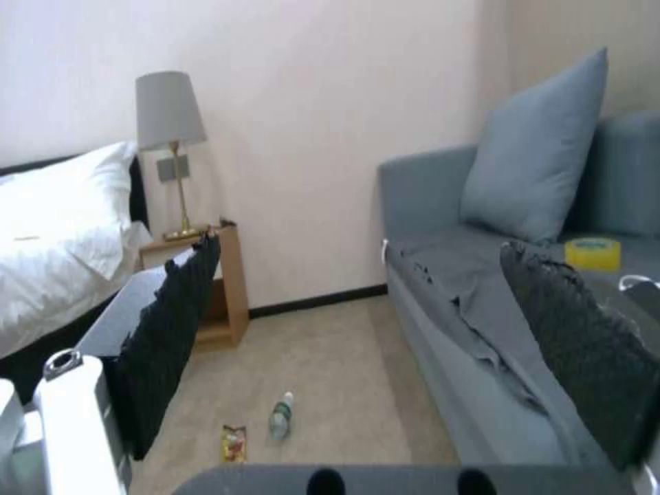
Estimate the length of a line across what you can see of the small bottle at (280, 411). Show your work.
Real span ≈ 14.1 cm
Opposite edges: (276, 439), (284, 393)
Span in pixels = √((284 - 276)² + (439 - 393)²) = 47 px
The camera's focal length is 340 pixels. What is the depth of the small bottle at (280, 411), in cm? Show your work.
Depth = focal length × real span / span in pixels = 340 × 14.1 / 47 = 102.0 cm
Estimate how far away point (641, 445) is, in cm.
7.2
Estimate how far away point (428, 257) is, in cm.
116.0
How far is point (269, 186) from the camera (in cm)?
189.7
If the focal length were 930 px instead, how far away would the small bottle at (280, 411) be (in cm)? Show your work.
Depth = focal length × real span / span in pixels = 930 × 14.1 / 47 = 279.0 cm
